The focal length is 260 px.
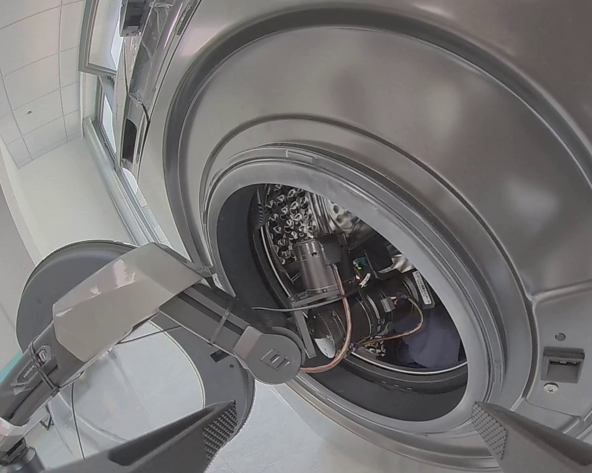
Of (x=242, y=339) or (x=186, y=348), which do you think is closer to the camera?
(x=242, y=339)

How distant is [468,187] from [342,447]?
0.65 meters

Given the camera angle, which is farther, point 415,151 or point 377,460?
point 377,460

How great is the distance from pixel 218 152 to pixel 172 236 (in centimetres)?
23.7

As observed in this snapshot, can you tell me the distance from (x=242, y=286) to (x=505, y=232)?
0.997ft

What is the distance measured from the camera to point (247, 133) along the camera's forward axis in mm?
168

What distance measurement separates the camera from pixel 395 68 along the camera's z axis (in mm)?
84

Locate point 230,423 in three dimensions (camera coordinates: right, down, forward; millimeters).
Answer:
(-29, 72, 84)

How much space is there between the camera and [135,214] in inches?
123.10

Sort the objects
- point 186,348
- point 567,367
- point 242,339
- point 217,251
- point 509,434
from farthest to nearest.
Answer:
point 186,348
point 217,251
point 242,339
point 567,367
point 509,434

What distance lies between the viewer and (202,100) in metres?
0.18

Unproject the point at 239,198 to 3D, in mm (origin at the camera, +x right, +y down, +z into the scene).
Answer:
(-55, -37, 250)

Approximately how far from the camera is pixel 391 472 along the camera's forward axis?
1.144 ft

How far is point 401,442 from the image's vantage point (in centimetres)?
24.2

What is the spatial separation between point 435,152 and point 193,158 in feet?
0.70

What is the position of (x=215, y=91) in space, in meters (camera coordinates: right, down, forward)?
(-0.057, -0.100, 0.166)

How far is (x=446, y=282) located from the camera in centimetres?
10.5

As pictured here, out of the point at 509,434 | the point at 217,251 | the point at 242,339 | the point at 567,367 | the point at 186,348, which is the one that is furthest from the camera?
the point at 186,348

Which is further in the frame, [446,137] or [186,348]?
[186,348]

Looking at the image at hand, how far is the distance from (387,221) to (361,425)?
0.33 meters

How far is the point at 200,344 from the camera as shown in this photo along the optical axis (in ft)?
1.15

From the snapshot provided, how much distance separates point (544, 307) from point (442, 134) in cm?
8.9

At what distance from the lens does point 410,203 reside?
0.346 ft
